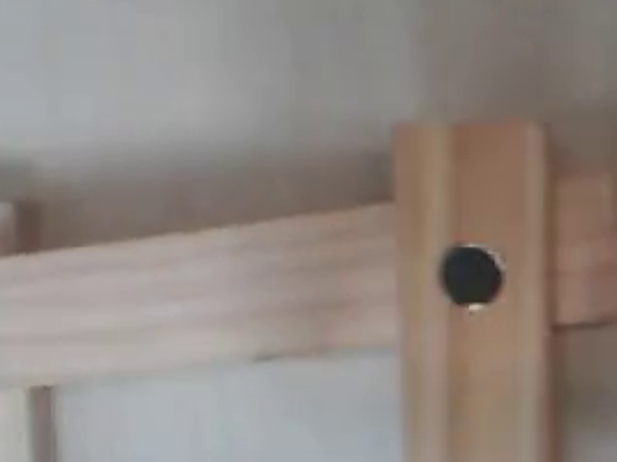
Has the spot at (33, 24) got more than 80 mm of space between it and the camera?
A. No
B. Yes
B
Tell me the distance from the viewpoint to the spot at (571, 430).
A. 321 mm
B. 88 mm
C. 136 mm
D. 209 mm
C
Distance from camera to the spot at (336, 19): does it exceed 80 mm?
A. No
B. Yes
B
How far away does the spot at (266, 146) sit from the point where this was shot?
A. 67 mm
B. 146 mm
B
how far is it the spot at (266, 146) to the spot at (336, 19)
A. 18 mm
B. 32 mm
A
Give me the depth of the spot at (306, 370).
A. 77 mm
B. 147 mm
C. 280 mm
B
